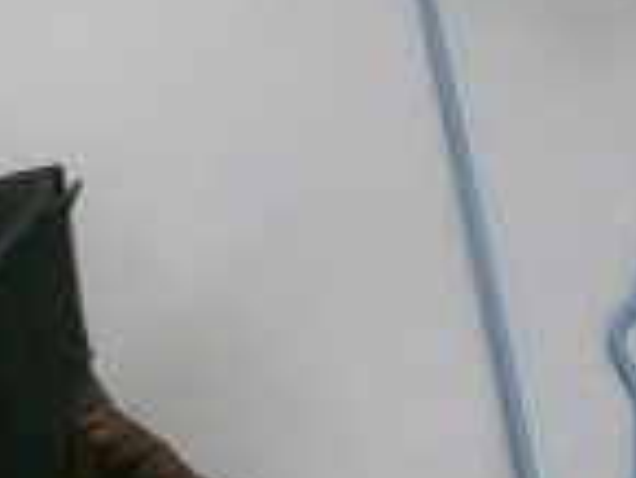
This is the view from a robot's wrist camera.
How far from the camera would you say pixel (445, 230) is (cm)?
Roughly 29.4 cm
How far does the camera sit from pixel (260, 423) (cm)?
Roughly 25.1 cm
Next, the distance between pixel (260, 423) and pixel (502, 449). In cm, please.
Roughly 6.5 cm
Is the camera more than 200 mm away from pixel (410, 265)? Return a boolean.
True
